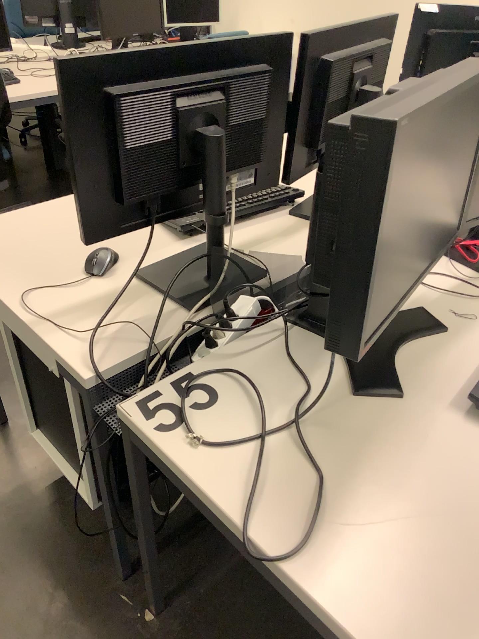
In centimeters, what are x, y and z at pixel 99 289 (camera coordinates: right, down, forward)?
(-33, -5, 125)

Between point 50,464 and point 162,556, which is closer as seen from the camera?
point 162,556

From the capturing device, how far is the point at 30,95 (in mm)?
2756

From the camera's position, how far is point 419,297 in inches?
49.9

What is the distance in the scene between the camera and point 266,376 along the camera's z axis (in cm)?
102

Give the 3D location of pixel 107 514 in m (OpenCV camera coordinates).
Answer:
(-0.33, 0.50, 1.32)

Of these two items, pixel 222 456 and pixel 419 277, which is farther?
pixel 419 277

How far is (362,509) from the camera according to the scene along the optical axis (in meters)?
0.78

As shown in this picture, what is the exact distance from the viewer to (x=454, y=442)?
2.95 feet

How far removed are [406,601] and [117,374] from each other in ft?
2.12

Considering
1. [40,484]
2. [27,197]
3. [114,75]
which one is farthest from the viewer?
[27,197]

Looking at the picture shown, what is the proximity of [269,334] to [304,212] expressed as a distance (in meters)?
0.63

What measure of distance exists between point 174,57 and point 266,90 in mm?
252

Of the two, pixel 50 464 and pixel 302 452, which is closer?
pixel 302 452

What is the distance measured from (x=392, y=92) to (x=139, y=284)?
0.73 m

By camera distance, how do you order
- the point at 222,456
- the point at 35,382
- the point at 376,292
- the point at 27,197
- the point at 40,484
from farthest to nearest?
the point at 27,197 → the point at 40,484 → the point at 35,382 → the point at 376,292 → the point at 222,456

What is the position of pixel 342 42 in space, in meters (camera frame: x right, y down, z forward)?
(0.28, -0.73, 1.43)

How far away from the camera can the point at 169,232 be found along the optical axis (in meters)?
1.50

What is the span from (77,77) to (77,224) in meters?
0.31

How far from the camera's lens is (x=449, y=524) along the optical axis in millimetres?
771

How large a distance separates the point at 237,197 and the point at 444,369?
0.80m

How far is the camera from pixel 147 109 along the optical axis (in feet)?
3.33

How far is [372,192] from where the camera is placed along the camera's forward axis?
0.67 m
